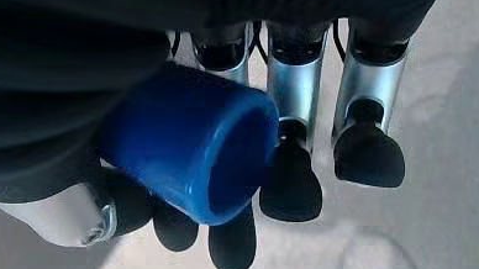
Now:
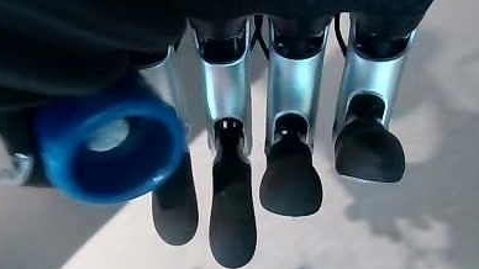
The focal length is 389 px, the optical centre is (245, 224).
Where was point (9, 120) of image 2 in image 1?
on the gripper
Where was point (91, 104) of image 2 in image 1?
on the gripper
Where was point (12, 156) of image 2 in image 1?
on the gripper
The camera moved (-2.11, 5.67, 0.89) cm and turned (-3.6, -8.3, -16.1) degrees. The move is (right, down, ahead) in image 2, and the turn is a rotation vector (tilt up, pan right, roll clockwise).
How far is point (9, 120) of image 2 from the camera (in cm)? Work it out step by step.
In image 1: it moves with the camera, so can't triangulate
Estimated depth ≈ 6.9 cm
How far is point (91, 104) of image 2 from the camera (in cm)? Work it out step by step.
In image 1: it moves with the camera, so can't triangulate
Estimated depth ≈ 6.9 cm
